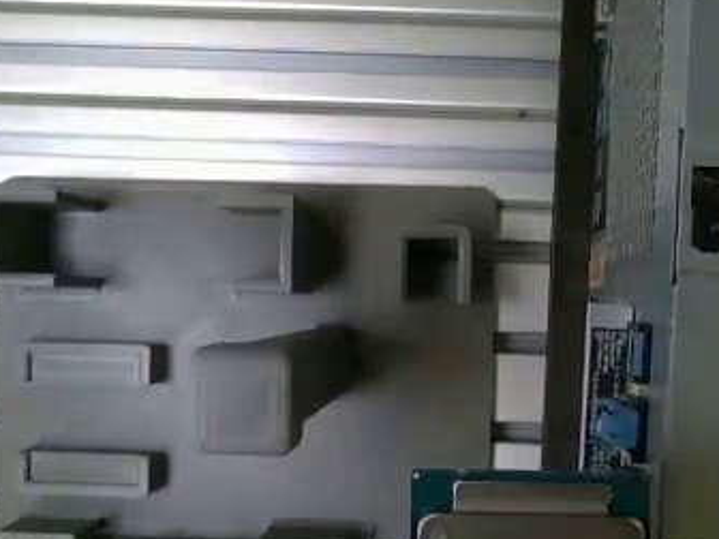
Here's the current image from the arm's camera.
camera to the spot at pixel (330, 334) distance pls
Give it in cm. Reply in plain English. 34.7 centimeters from the camera.
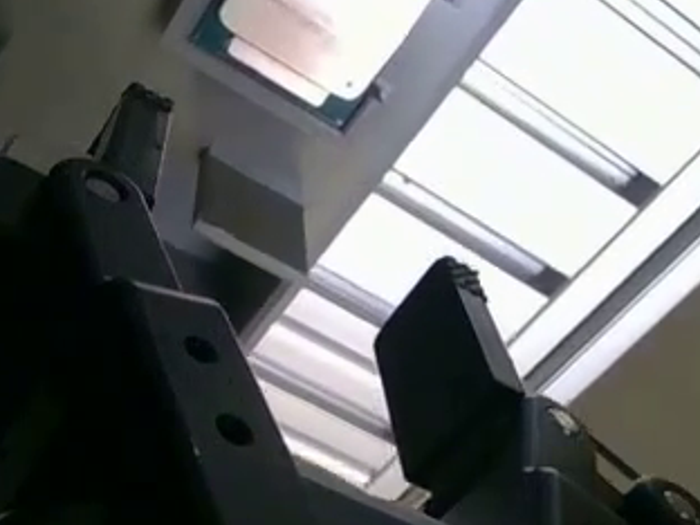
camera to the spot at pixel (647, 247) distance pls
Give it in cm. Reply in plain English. 28.7 centimeters from the camera.
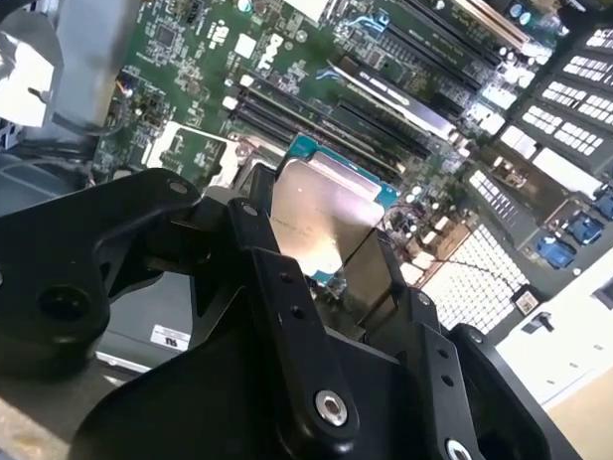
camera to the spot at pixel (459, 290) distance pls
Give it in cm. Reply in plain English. 32.0 centimeters from the camera.
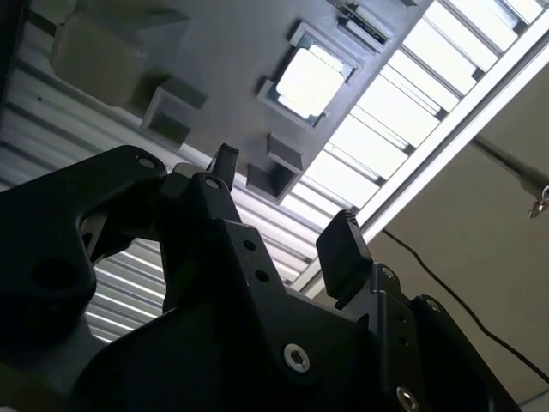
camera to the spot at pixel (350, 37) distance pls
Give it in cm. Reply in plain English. 25.6 centimeters from the camera.
